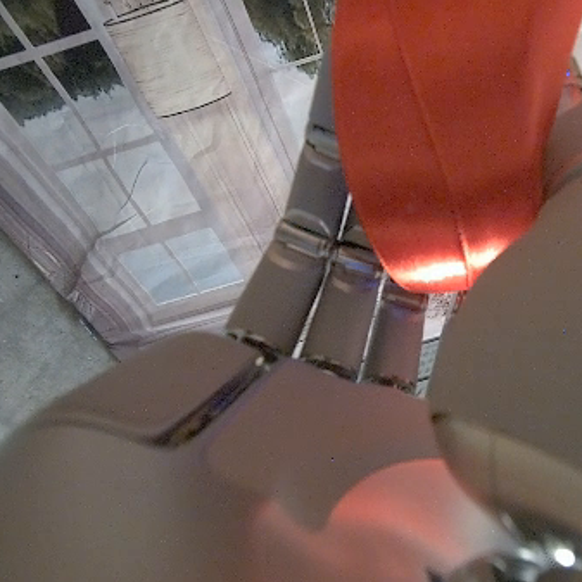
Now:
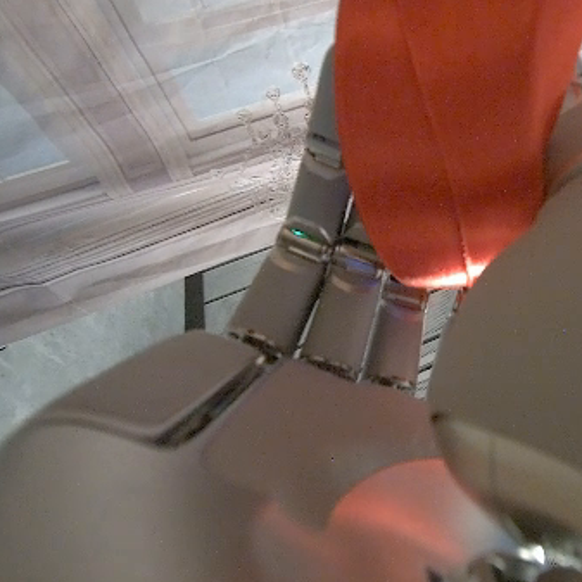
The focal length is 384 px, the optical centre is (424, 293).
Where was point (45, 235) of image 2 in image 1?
[217, 333]
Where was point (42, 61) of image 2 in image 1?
[241, 213]
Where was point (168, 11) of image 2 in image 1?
hidden
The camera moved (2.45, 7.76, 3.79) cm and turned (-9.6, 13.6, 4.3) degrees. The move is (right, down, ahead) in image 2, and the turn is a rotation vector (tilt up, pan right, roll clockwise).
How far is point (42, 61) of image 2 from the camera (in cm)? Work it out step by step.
Match in image 1: (241, 213)
Lens distortion: small, but non-square pixels can throw off triangulation
Estimated depth: about 48.4 cm
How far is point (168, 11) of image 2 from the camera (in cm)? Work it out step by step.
Match in image 1: hidden, so can't triangulate
Estimated depth: about 49.5 cm
